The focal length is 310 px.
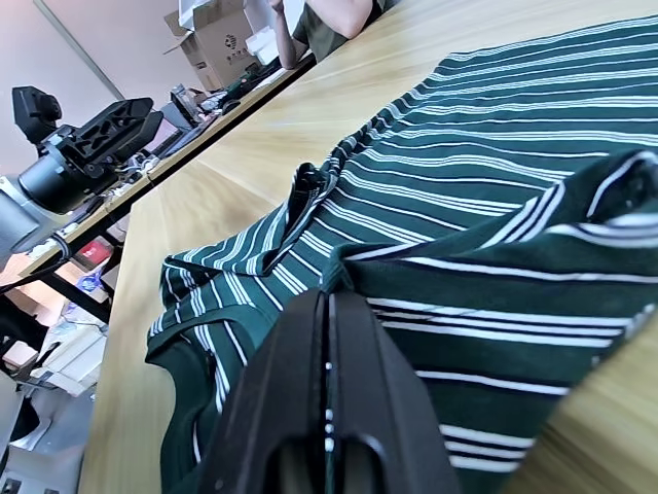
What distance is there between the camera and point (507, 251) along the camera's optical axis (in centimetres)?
8.9

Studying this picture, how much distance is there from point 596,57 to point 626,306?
24.2cm

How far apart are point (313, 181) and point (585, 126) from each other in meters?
0.191

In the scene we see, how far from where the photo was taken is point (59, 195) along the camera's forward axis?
29.7 cm

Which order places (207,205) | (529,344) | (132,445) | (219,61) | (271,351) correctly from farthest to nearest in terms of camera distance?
(219,61)
(207,205)
(132,445)
(529,344)
(271,351)

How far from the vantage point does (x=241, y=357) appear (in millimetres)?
185

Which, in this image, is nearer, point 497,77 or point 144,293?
point 497,77

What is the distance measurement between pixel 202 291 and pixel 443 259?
22.6 centimetres

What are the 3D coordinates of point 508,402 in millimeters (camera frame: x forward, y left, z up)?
(78, -45, -34)

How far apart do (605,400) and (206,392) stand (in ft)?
0.594

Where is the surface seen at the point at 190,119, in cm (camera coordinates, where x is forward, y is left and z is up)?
(157.2, 69.4, 73.0)

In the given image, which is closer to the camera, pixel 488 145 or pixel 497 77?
pixel 488 145

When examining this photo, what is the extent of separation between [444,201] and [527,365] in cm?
13.4

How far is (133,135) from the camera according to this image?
0.302 meters

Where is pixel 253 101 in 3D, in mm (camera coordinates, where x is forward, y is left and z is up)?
(1291, 311, 676)

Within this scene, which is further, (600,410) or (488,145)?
(488,145)

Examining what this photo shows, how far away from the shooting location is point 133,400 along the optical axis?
0.229 m

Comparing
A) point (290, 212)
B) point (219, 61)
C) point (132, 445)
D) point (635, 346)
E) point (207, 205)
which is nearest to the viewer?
point (635, 346)

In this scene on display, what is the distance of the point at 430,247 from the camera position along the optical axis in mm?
101

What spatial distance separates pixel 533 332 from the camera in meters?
0.083

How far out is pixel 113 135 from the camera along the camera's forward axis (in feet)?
0.974

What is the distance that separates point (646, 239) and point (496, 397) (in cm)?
5.8

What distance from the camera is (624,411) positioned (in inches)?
3.72
